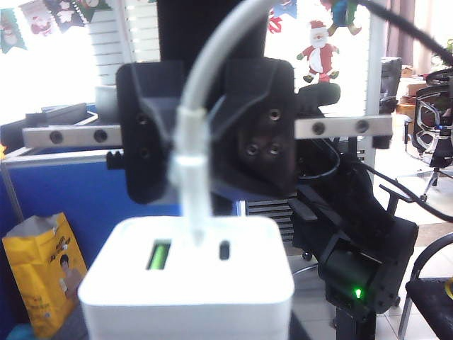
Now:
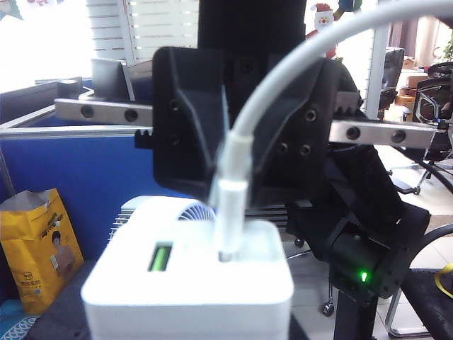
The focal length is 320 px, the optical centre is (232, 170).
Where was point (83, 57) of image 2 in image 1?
[88, 83]
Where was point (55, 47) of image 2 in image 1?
[60, 74]
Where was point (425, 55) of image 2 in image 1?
[423, 63]
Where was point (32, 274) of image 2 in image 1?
[42, 298]
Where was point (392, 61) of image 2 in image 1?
[391, 70]
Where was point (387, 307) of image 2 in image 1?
[399, 318]
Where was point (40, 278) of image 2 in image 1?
[50, 301]
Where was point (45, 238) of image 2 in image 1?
[54, 262]
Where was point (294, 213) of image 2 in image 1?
[299, 226]
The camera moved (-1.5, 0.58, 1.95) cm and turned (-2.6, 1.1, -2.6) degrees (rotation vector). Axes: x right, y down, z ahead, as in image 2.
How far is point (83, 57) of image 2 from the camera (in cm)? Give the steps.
Match in image 1: (88, 83)
Lens distortion: small
Without the rotation = (88, 83) rotated by (2.6, -1.1, 2.6) degrees = (83, 60)
Disparity in y = 60 − 57 = 3 px, too small to triangulate
Estimated depth ≈ 192.9 cm
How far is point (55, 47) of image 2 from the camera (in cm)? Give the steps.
Match in image 1: (60, 74)
Lens distortion: small
Without the rotation = (60, 74) rotated by (2.6, -1.1, 2.6) degrees = (54, 49)
Disparity in y = 49 − 47 = 2 px, too small to triangulate
Estimated depth ≈ 190.0 cm
